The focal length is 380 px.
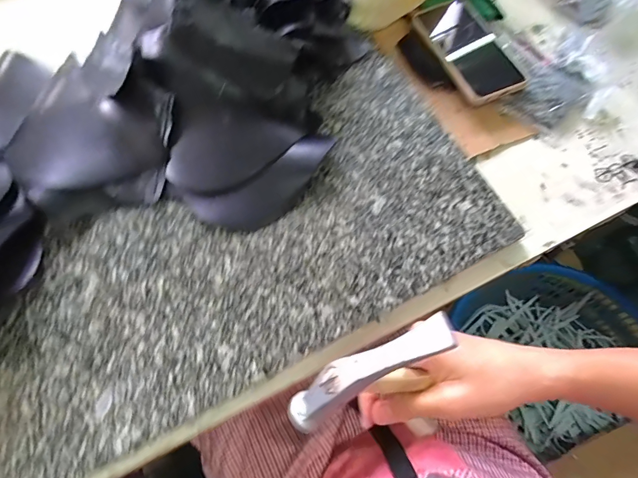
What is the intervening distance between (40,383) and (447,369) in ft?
1.177

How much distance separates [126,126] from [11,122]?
14.3 cm

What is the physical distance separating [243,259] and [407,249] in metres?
0.172

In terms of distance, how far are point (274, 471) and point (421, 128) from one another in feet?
1.508

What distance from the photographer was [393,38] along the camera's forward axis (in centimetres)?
51.8

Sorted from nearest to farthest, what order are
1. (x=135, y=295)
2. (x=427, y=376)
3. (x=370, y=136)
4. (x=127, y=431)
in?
1. (x=427, y=376)
2. (x=127, y=431)
3. (x=135, y=295)
4. (x=370, y=136)

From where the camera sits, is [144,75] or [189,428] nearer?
[189,428]

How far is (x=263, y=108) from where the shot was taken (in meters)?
0.419

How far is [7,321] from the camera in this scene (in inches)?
14.22

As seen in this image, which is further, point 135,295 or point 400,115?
point 400,115

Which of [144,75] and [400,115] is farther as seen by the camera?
[400,115]

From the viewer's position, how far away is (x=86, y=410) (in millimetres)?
337

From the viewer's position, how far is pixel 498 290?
100.3 centimetres

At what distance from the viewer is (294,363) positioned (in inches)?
14.12

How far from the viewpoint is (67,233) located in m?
0.393

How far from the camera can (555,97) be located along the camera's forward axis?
1.524ft

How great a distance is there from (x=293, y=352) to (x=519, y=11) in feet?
1.944

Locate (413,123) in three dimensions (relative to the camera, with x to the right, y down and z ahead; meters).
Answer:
(0.112, -0.138, 0.454)

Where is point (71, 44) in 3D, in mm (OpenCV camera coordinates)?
(-329, -259, 492)

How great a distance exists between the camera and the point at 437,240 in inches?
15.85

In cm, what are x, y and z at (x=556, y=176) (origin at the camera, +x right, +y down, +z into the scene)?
(27.7, -7.3, 45.0)

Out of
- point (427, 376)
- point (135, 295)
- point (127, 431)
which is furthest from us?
point (135, 295)

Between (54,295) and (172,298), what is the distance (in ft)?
0.388
